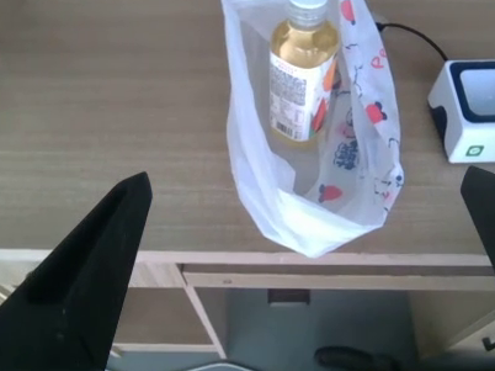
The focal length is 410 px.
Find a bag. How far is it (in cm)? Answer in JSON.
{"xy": [312, 222], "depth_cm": 34.5}
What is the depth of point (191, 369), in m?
1.02
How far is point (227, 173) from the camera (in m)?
0.48
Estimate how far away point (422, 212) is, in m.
0.45
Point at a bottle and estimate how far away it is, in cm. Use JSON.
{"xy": [304, 44], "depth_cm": 38.4}
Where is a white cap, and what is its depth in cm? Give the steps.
Position in the image: (307, 10)
Opposite edges: (289, 4), (327, 7)
Span in pixels = sqrt((327 - 289)^2 + (7 - 4)^2) = 38 px
Real span ≈ 3.4 cm
Depth = focal length * real span / span in pixels = 410 * 3.4 / 38 = 36.7 cm
